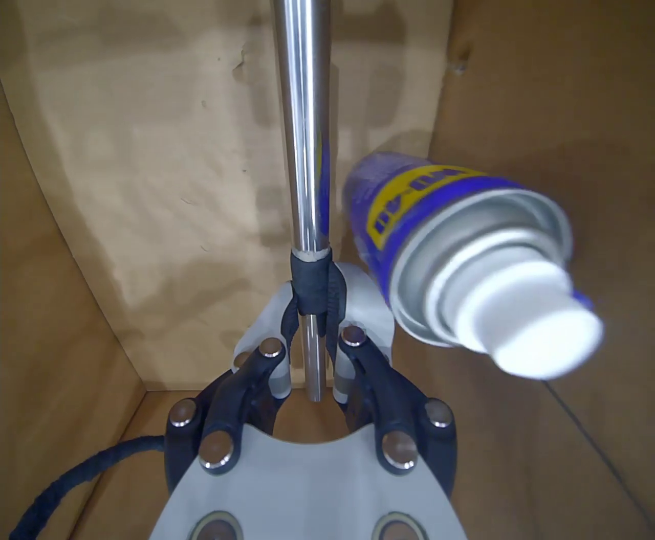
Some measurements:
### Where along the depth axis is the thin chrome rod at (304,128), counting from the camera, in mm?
~71 millimetres

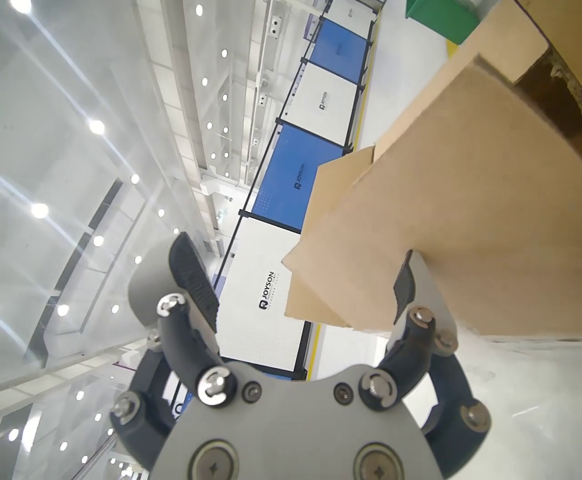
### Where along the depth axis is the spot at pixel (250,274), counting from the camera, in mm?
~2344 millimetres

